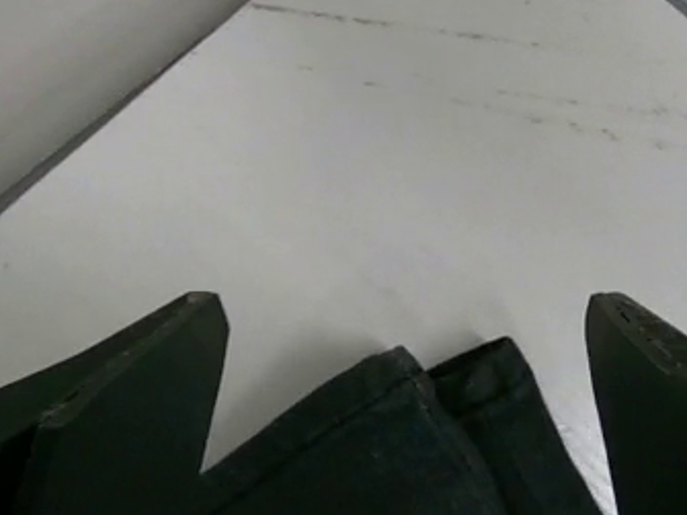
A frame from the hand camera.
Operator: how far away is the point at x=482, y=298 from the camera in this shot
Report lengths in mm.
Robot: 302 mm
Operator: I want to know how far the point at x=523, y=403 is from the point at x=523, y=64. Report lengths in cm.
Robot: 13.8 cm
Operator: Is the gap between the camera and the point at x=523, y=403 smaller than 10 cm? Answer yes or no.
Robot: no
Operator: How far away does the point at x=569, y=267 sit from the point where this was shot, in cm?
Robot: 30.4 cm
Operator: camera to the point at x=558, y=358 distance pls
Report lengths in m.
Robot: 0.296 m
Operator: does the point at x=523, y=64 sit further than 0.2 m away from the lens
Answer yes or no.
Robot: yes
